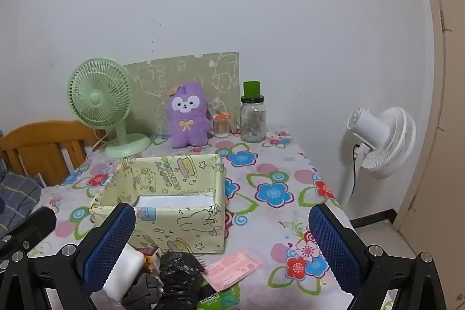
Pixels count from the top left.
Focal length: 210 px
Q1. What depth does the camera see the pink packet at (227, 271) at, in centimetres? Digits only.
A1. 23.6

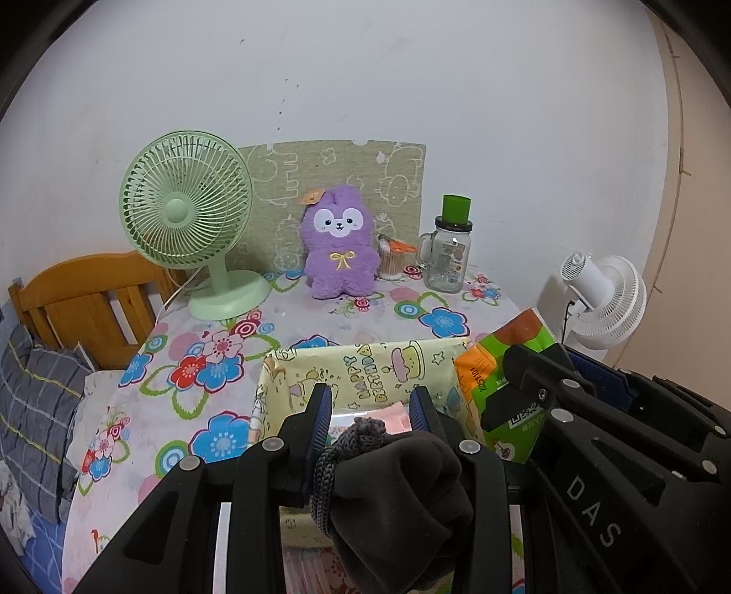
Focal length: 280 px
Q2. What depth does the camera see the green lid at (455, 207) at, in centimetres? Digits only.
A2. 45.5

